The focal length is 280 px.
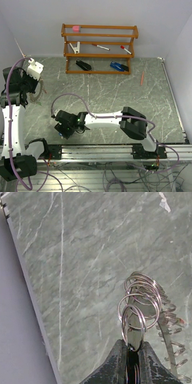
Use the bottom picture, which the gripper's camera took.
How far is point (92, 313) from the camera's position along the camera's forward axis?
46.3 cm

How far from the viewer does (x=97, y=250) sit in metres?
0.485

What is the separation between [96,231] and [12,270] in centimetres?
19.1

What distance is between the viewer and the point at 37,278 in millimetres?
534

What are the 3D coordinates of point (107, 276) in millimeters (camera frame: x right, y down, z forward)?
(20, -18, 465)

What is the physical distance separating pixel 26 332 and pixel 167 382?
45.1 cm

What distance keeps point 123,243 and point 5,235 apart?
27.9 centimetres

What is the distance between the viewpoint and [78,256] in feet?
1.647

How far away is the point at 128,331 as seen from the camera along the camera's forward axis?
0.144m

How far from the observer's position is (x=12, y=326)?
48.8cm

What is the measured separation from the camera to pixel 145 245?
0.444m

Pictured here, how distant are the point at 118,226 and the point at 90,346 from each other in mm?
203

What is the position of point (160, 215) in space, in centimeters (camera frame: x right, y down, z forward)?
(10.3, -11.4, 44.4)

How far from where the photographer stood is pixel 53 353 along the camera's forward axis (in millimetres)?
483

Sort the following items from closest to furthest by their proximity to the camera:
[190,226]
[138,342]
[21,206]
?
[138,342], [190,226], [21,206]

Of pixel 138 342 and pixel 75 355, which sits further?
pixel 75 355

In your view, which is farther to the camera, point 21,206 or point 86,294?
point 21,206

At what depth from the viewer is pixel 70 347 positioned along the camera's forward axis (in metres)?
0.468

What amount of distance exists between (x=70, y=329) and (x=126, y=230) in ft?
0.620

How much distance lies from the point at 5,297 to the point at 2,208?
8.81 inches

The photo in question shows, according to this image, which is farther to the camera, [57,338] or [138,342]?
[57,338]

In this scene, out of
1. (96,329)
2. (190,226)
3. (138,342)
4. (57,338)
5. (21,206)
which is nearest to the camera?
(138,342)

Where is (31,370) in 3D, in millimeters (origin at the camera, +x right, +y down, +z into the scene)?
(-106, 136, 468)
